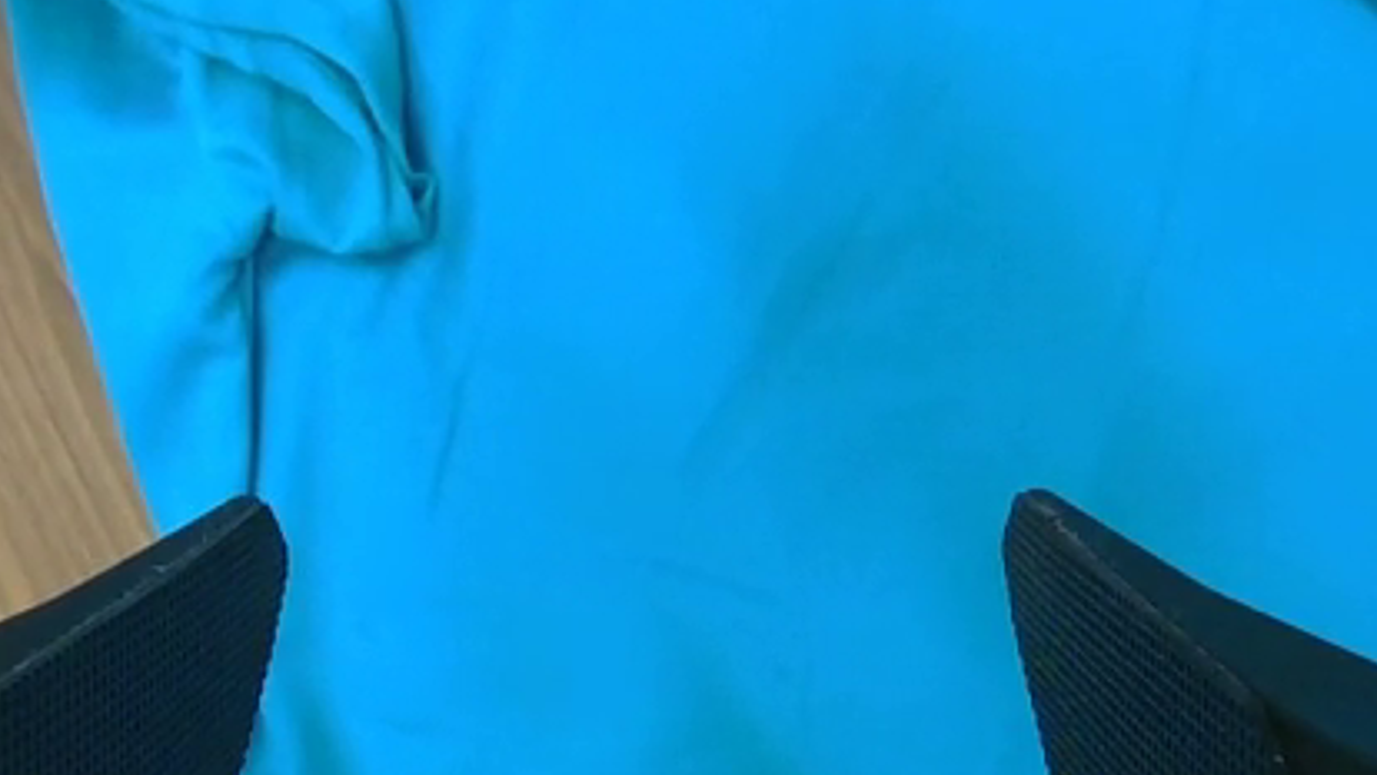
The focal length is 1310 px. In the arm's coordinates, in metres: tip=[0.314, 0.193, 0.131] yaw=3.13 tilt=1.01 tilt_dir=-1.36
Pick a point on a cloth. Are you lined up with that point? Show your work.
Cloth: pixel (879, 148)
Where the gripper would land, going straight down: (849, 508)
Error right in the picture: about 0.008 m
Error up in the picture: about 0.070 m
Picture right, in the arm's axes = (cos(yaw), sin(yaw)) = (cos(3.13), sin(3.13)) = (-1.000, 0.012)
Picture up, in the arm's axes = (-sin(yaw), cos(yaw)) = (-0.012, -1.000)
Move = error right * picture right + error up * picture up = 0.008 * (-1.000, 0.012) + 0.070 * (-0.012, -1.000) = (-0.009, -0.070) m
New position = tip + move = (0.314, 0.193) + (-0.009, -0.070) = (0.305, 0.123) m
Length of the move = sqrt((-0.009)^2 + (-0.070)^2) = 0.071 m
Lined up (within 0.02 m)? 0.071 >= 0.02, so no
